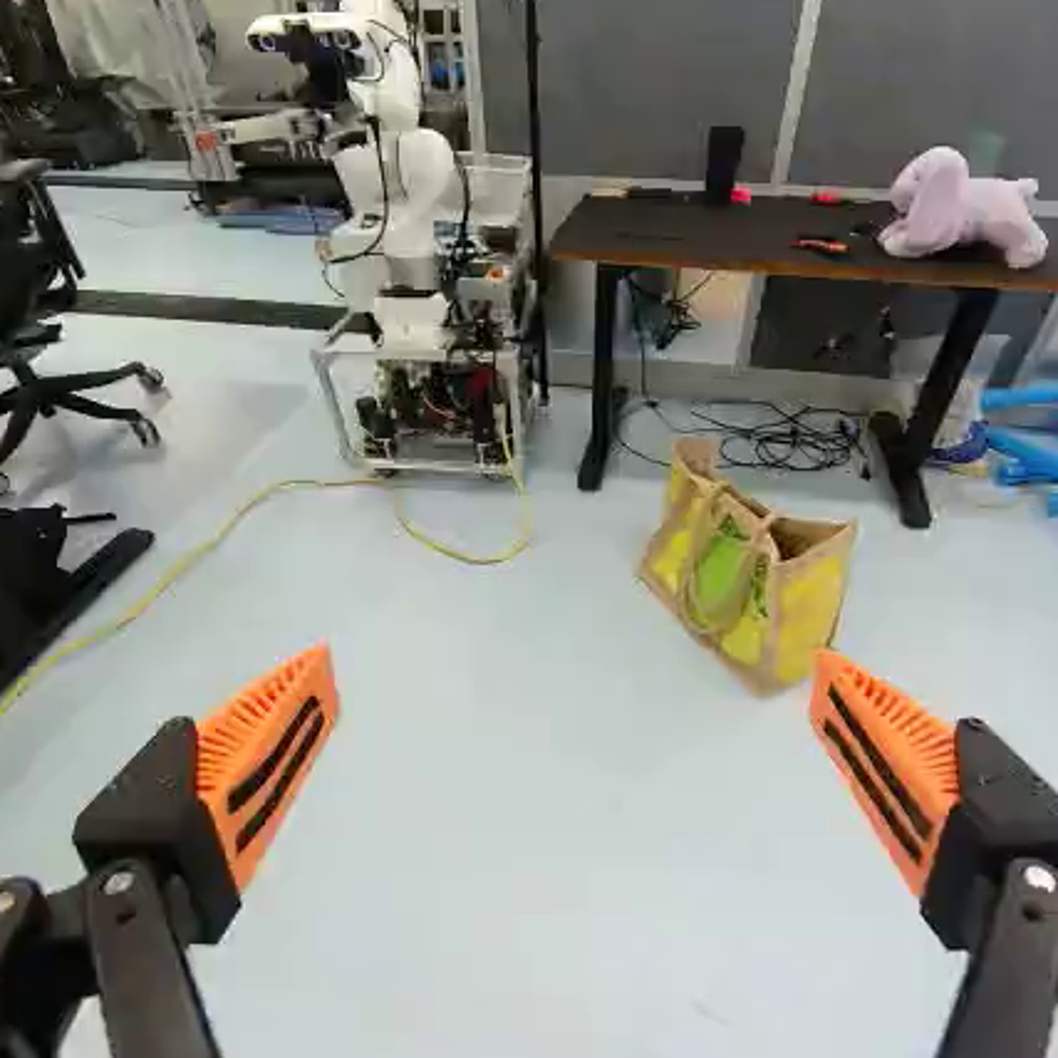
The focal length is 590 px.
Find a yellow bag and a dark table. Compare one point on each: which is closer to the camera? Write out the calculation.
Yellow bag: at (801, 605), depth: about 107.8 cm
Dark table: at (677, 234), depth: about 133.7 cm
Depths: 107.8 < 133.7
Closer to the camera: yellow bag
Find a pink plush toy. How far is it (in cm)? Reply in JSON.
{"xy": [962, 209], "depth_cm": 114.7}
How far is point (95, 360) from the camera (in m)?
2.350
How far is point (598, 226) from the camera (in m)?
1.372
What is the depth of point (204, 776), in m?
0.125
